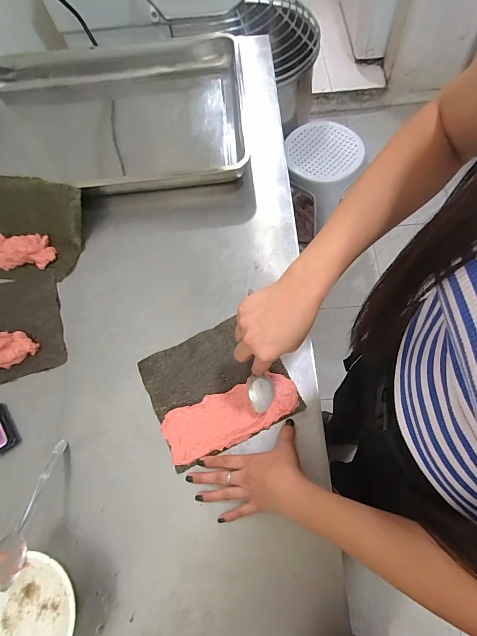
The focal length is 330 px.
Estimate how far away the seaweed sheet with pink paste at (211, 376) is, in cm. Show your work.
Endpoints: (138, 364), (305, 405)
Actual size ≈ 25.3 cm
Size in pixels = sqrt((305 - 138)^2 + (405 - 364)^2) = 172 px
Depth = focal length * actual size / size in pixels = 330 * 25.3 / 172 = 48.5 cm
